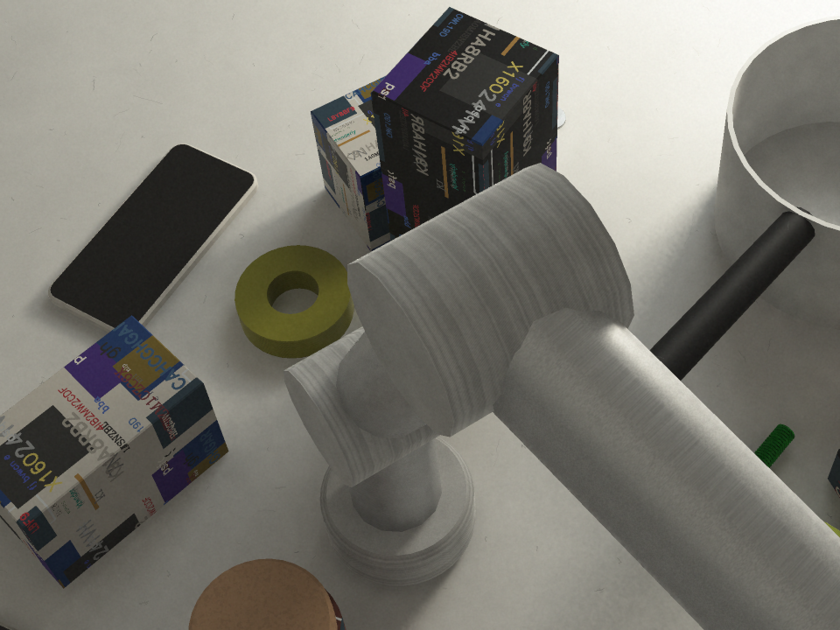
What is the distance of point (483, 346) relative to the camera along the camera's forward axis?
1.407ft

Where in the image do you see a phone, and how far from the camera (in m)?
[153,239], 0.907 m

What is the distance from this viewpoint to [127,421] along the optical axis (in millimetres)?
751

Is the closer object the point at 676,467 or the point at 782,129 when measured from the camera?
the point at 676,467

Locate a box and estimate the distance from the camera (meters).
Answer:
(102, 449), 0.743 meters

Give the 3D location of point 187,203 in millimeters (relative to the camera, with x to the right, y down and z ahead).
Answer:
(-151, -72, 922)

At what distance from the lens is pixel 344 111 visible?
2.842ft

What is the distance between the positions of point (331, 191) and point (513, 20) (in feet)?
0.65

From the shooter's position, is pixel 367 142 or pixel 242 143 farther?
pixel 242 143

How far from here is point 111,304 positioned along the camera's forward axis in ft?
2.89

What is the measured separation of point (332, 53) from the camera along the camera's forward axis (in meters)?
1.00

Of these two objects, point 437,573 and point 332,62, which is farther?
point 332,62

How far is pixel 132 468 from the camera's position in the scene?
76.2cm

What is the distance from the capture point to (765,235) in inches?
30.23

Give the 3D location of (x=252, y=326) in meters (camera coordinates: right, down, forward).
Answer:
(-0.101, 0.007, 0.851)

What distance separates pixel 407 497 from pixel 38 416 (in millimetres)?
204

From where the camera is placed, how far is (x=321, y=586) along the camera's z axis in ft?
2.13

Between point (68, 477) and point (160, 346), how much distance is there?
8.8cm

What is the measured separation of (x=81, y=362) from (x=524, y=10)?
426mm
